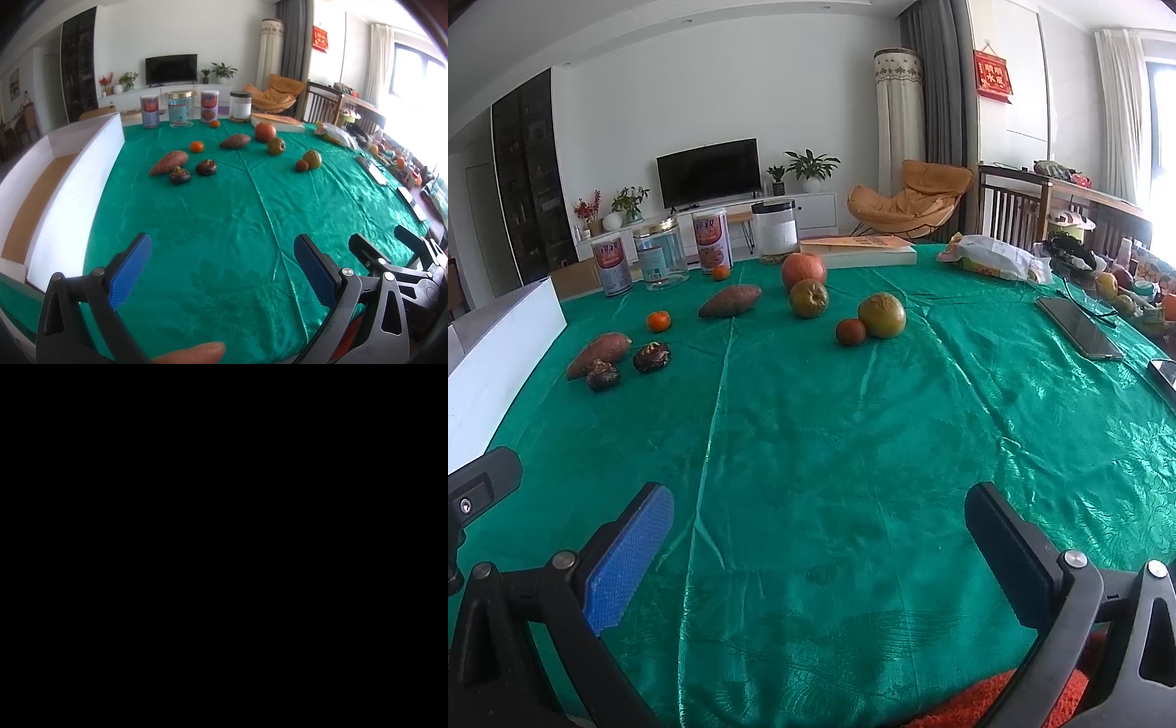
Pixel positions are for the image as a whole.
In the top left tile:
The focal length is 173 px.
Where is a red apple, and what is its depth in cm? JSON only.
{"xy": [265, 131], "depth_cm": 47.1}
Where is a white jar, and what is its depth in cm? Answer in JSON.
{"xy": [240, 106], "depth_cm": 58.6}
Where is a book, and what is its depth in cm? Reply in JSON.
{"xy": [277, 122], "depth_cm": 59.0}
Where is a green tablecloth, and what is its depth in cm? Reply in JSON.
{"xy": [224, 223], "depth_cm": 26.0}
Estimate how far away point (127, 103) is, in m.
2.33
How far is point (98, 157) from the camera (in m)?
0.28
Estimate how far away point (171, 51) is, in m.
2.09
